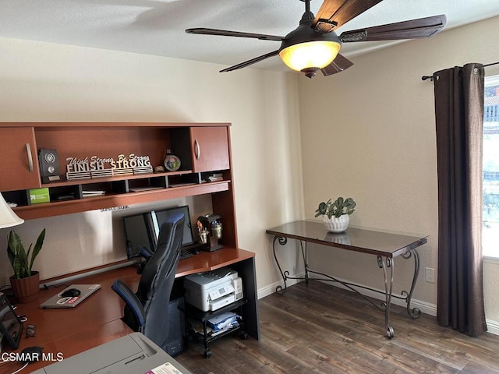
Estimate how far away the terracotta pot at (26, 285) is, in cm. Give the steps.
Opposite edges: (32, 271), (32, 301)
Actual size: about 18.9 cm
Size in the image = 301 - 271 = 30 px
Focal length: about 340 px
Depth = focal length * actual size / size in the image = 340 * 18.9 / 30 = 214.2 cm
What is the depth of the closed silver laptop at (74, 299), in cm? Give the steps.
Opposite edges: (40, 307), (101, 285)
Actual size: about 40.1 cm
Size in the image = sqrt((101 - 40)^2 + (307 - 285)^2) = 65 px
Depth = focal length * actual size / size in the image = 340 * 40.1 / 65 = 209.8 cm
